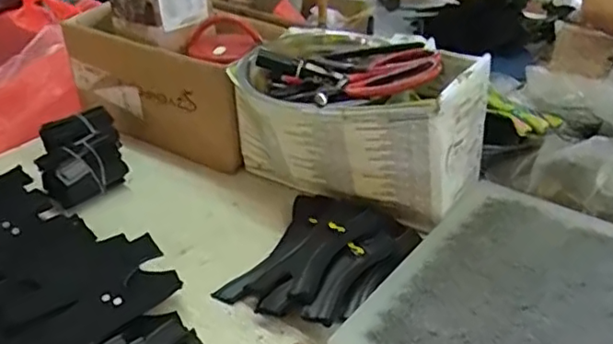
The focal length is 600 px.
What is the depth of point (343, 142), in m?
0.60
